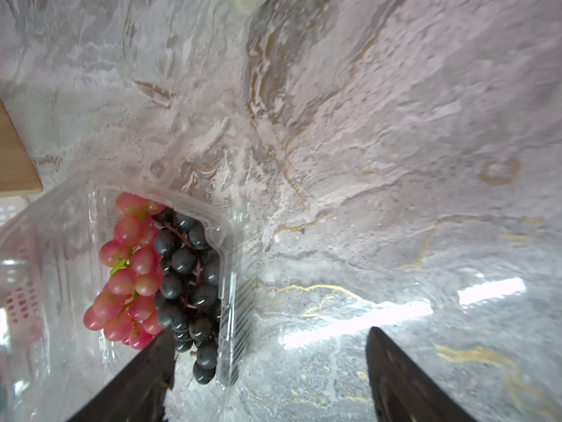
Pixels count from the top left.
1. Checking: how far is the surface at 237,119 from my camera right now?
Somewhere near 17.0 centimetres.
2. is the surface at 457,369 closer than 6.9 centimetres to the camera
no
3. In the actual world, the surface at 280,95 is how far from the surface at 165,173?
12.6 centimetres
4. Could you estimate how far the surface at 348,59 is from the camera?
Its depth is about 13.5 centimetres.
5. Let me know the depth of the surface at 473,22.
11.2 centimetres.
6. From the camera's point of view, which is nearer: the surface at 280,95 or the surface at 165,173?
I'd say the surface at 280,95.
